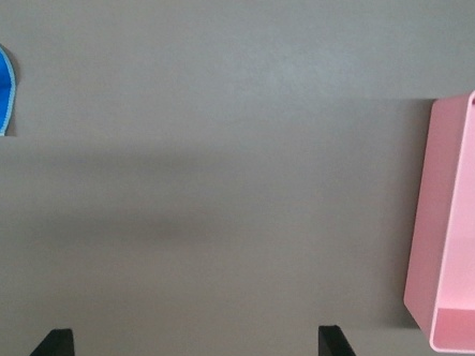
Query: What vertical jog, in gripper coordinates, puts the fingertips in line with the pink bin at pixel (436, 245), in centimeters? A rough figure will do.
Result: Move 6 cm down.
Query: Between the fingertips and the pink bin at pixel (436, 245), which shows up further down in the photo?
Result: In the photo, the fingertips appear further down.
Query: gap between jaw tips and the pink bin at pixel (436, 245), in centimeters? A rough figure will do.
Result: 44 cm away.
